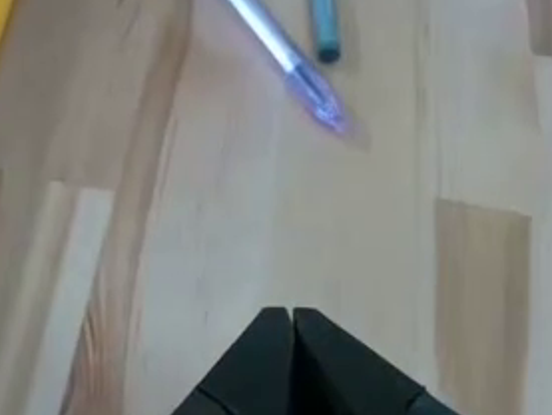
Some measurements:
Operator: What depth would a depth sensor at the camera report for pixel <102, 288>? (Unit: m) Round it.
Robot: Approx. 0.16 metres
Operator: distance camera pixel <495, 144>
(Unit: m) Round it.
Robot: Approx. 0.21 metres
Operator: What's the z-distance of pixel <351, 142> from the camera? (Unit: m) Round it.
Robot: Approx. 0.20 metres
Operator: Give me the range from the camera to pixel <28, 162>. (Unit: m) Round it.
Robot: Approx. 0.18 metres
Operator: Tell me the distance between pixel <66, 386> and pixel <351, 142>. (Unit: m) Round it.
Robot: Approx. 0.11 metres
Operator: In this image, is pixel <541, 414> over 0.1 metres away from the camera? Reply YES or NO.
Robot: YES
